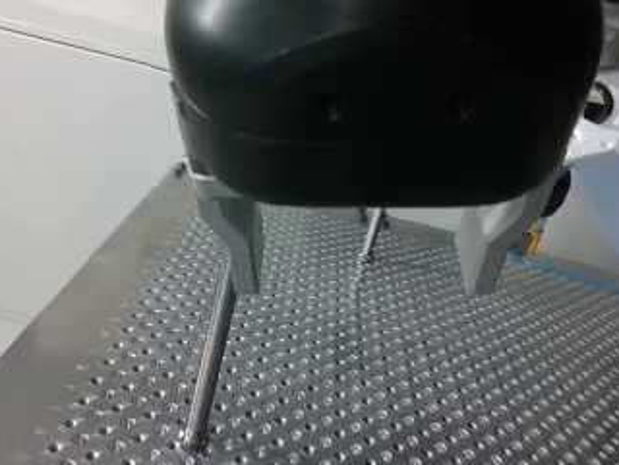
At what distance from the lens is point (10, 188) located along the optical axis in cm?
129.7

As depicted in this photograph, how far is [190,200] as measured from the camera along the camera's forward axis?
676mm

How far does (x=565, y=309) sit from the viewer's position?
2.147 feet

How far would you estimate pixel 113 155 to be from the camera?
1.252 metres

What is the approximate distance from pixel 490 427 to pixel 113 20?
48.74 inches

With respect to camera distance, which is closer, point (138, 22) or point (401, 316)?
point (401, 316)

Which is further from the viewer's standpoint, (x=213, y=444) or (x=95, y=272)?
(x=95, y=272)

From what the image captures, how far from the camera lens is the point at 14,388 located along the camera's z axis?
35.3 cm

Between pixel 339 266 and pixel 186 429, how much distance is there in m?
0.301

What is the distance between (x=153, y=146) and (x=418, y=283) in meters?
0.792

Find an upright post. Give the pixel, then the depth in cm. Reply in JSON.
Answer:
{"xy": [211, 369], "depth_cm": 32.5}

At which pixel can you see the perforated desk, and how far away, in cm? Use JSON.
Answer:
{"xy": [484, 386], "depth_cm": 47.5}

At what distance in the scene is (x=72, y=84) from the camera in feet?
3.918

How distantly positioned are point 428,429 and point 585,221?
0.982 m

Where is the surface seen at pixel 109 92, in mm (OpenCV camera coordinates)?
(-400, -280, 1197)

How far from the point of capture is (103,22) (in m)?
1.338

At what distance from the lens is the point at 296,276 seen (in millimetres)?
571

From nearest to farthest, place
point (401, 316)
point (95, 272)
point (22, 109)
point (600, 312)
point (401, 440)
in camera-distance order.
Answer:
1. point (401, 440)
2. point (95, 272)
3. point (401, 316)
4. point (600, 312)
5. point (22, 109)

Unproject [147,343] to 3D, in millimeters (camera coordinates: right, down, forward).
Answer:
(-116, 80, 422)
